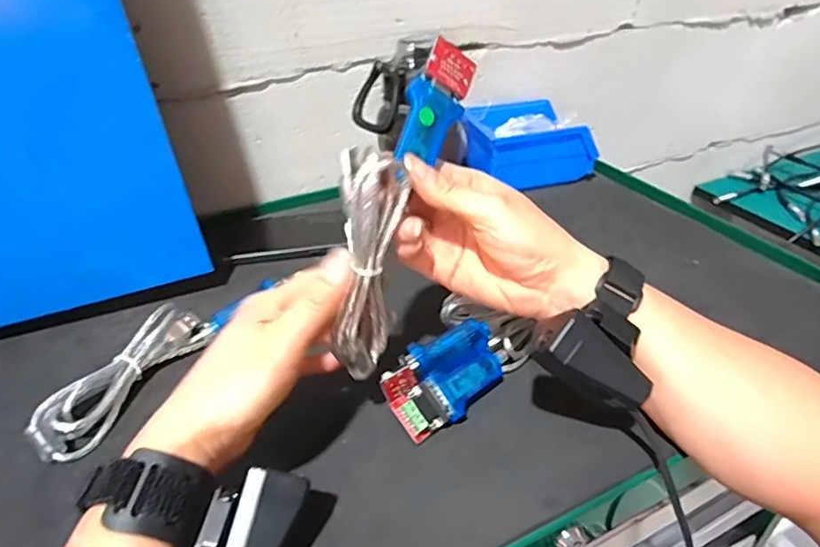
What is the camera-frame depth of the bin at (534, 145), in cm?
66.3
